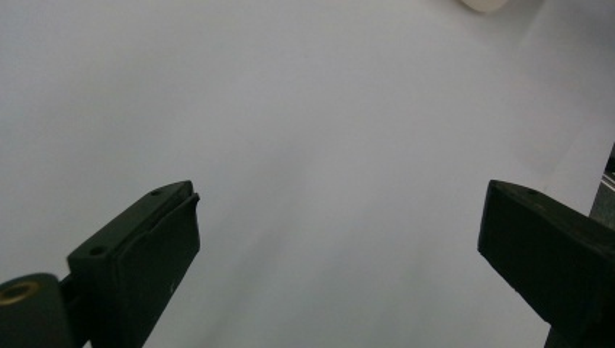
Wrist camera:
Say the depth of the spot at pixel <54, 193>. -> 6.4in
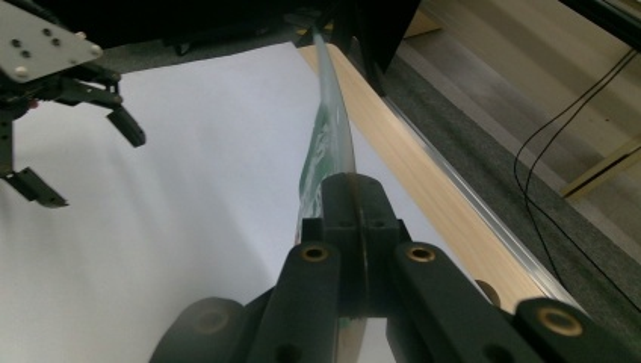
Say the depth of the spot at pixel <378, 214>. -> 3.4in
